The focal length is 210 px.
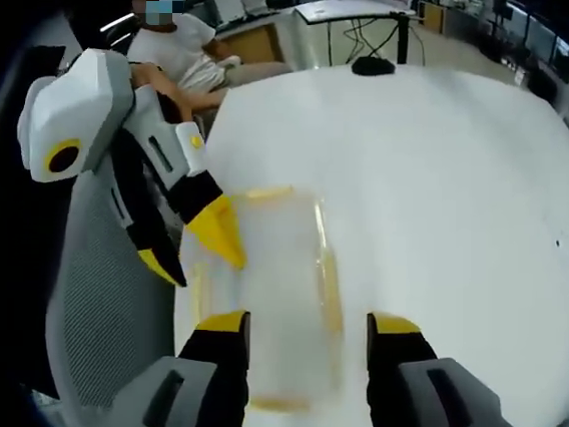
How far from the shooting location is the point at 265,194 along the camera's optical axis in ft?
0.892

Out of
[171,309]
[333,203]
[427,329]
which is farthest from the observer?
[171,309]

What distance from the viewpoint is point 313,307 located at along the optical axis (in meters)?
0.193

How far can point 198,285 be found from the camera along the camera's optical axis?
0.781 feet

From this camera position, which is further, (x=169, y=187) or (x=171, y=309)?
(x=171, y=309)

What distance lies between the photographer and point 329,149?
0.280 m

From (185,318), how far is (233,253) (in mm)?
172

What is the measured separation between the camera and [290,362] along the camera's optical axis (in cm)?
17.2

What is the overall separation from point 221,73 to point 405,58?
2.313 feet

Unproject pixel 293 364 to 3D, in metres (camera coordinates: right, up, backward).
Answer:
(0.005, -0.148, -0.170)

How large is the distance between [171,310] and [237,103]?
0.417 m

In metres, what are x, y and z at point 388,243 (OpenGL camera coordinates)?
(0.108, -0.031, -0.202)

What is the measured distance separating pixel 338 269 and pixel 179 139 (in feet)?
0.590

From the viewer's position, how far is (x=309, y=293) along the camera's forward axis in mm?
201

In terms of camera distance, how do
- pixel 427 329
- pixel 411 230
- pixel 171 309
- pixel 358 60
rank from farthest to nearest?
pixel 358 60, pixel 171 309, pixel 411 230, pixel 427 329

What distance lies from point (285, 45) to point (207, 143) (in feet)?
5.969

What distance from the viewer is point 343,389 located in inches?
5.71

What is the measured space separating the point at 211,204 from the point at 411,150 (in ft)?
0.868

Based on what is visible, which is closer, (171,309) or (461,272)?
(461,272)

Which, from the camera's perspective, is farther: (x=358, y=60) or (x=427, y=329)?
(x=358, y=60)

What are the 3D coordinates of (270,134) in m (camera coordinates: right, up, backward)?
(-0.023, 0.128, -0.329)

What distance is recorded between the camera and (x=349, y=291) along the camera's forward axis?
191 millimetres

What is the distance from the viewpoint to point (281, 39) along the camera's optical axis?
1.456 metres
